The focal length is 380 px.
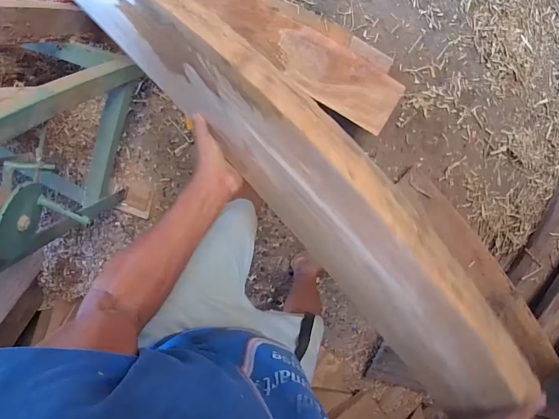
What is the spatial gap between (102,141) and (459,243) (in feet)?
3.42

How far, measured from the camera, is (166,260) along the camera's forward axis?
0.41 meters

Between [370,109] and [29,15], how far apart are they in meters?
0.81

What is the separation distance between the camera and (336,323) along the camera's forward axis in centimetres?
137.9

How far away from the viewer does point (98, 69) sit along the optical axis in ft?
2.28

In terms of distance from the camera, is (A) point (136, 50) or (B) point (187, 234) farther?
(A) point (136, 50)

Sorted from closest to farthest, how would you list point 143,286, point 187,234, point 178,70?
point 143,286
point 187,234
point 178,70

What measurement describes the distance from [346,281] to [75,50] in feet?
2.89

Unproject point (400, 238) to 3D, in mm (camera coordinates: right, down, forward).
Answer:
(139, 32, 411)

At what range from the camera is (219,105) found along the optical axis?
0.51m

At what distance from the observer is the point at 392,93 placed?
0.85 meters

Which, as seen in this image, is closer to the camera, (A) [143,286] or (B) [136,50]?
(A) [143,286]

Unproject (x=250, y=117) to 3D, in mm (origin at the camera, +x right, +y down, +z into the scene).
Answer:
(-36, -118, 476)

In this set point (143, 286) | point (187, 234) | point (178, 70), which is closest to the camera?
point (143, 286)

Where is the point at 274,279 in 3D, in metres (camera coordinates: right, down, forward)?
(-0.015, 0.250, 1.337)

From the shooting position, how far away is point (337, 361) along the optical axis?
1.43 m

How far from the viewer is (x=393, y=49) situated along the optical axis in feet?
3.16

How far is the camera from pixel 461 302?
1.305ft

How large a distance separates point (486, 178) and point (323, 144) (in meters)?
0.92

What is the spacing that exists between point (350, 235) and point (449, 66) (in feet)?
2.59

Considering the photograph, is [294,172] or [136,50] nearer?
[294,172]

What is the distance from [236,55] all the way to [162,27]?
0.14 metres

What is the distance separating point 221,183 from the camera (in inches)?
19.78
